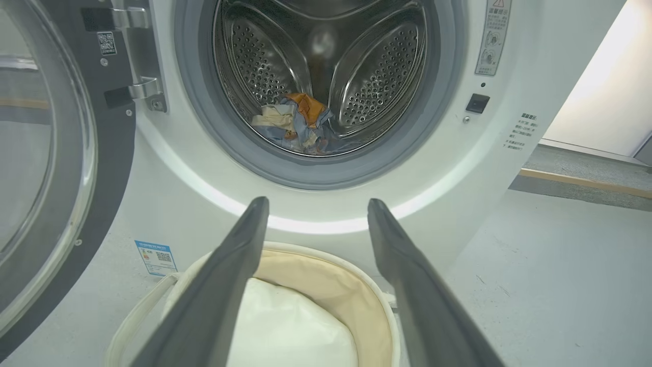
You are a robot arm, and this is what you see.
- What's the range from the camera to the point at (589, 328)? (in metres) Reply in plain English.
- Roughly 0.594m.
- What's the distance to the point at (307, 173) from the camera position? (in metres) Reply in plain English.
- 0.401m from the camera.
- From this vantage point, how far off is the point at (294, 333)? (in metres) Reply in plain English.
- Close to 0.431m.
- camera to the point at (93, 340) distance pls
(in metres) Reply in plain English.
- Around 0.452m.
- Which is closer to where the photo was taken from, the point at (553, 226) or the point at (586, 30)? Reply in plain English.
- It's the point at (586, 30).
- How far away does the point at (374, 184) sit from the point where this was shot? (in metres) Reply in plain English.
- Somewhere near 0.392m.
